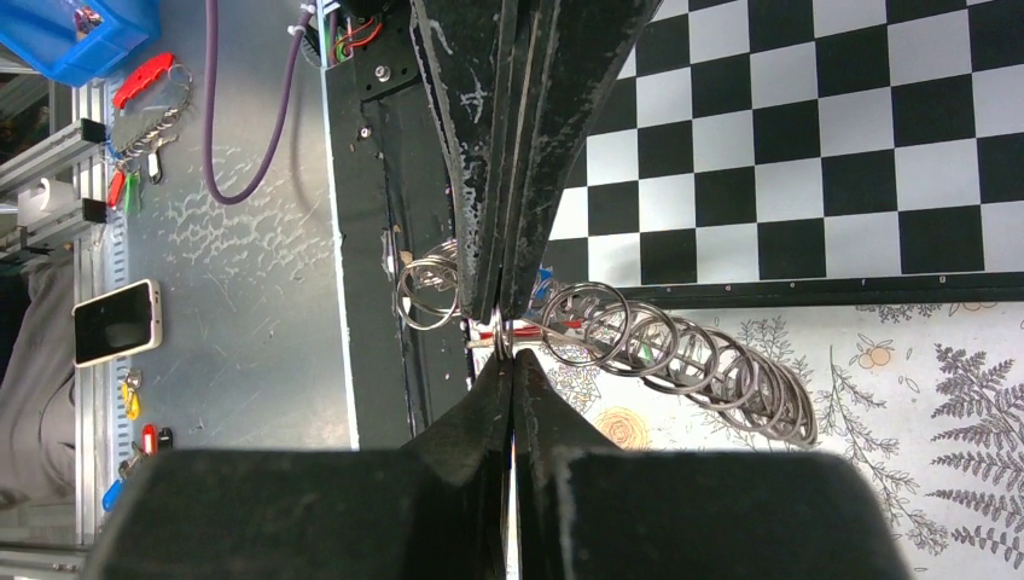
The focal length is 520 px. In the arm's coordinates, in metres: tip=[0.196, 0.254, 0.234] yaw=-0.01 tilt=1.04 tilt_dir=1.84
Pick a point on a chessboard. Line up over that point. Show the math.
Chessboard: pixel (801, 157)
Where the gripper would land: (657, 355)
Error right in the picture ≈ 0.089 m
Error up in the picture ≈ 0.115 m
Picture right, in the arm's axes = (cos(yaw), sin(yaw)) = (cos(-0.01), sin(-0.01)) = (1.000, -0.010)
Picture up, in the arm's axes = (-sin(yaw), cos(yaw)) = (0.010, 1.000)
Move = error right × picture right + error up × picture up = 0.089 × (1.000, -0.010) + 0.115 × (0.010, 1.000) = (0.090, 0.114) m
Goal = tip + move = (0.196, 0.254) + (0.090, 0.114) = (0.286, 0.368) m
Length of the move = √(0.090² + 0.114²) = 0.145 m
Lined up before the move (within 0.02 m)? 0.145 ≥ 0.02, so no
